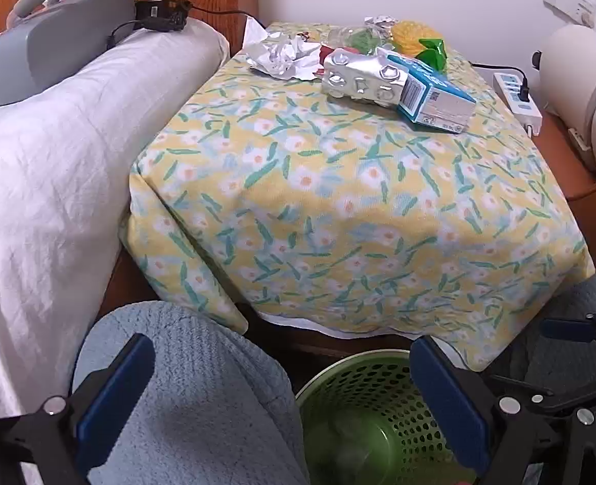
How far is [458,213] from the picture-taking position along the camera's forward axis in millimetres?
212

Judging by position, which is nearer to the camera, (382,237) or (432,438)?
(382,237)

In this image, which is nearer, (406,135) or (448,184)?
(448,184)

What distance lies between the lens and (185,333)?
17.6cm

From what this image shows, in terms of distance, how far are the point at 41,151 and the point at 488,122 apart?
0.436 meters

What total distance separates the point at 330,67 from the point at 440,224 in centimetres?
16.2

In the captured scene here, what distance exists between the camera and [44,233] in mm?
150

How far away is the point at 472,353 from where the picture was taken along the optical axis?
0.318m

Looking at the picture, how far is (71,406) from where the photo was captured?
5.7 cm

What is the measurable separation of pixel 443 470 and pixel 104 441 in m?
0.454

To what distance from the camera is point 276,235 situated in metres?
0.249

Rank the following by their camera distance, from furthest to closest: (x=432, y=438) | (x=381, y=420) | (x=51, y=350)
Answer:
(x=381, y=420)
(x=432, y=438)
(x=51, y=350)

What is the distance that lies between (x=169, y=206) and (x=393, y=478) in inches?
21.10

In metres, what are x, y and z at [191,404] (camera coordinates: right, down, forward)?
(-0.056, 0.086, 0.145)

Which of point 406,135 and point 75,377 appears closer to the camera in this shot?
point 75,377

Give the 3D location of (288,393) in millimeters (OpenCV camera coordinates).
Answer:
(-6, 115, 222)

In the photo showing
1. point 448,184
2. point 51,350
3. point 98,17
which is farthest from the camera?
point 98,17

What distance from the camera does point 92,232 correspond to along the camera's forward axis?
189 millimetres

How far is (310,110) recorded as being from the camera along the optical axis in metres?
0.272

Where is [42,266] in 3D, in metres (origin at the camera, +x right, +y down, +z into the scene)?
(-0.155, 0.013, 0.144)

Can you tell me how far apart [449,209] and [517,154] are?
0.478 feet

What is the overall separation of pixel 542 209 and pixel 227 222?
26.8 cm

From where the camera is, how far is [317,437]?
462 mm
